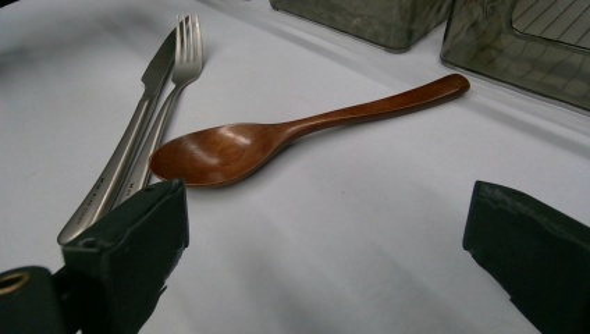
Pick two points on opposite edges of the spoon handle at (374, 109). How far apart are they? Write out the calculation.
Actual size: about 10.6 cm
Edge pixels: (289, 135), (468, 82)
Size in pixels = sqrt((468 - 289)^2 + (135 - 82)^2) = 187 px
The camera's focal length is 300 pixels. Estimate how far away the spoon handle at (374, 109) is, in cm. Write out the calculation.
Depth = focal length * actual size / size in pixels = 300 * 10.6 / 187 = 17.0 cm
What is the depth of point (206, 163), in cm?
15.7
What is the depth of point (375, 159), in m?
0.15
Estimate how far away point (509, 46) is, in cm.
15.9
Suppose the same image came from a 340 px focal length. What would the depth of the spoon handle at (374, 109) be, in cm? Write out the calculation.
Depth = focal length * actual size / size in pixels = 340 * 10.6 / 187 = 19.3 cm
